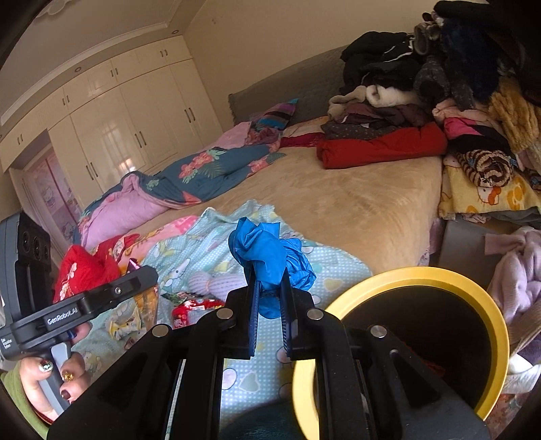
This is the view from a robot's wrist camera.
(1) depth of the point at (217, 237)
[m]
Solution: Roughly 0.55 meters.
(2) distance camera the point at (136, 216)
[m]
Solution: Roughly 1.09 meters.
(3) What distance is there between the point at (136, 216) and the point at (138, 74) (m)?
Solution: Roughly 2.43 meters.
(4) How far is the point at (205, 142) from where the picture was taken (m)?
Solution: Roughly 2.86 meters.
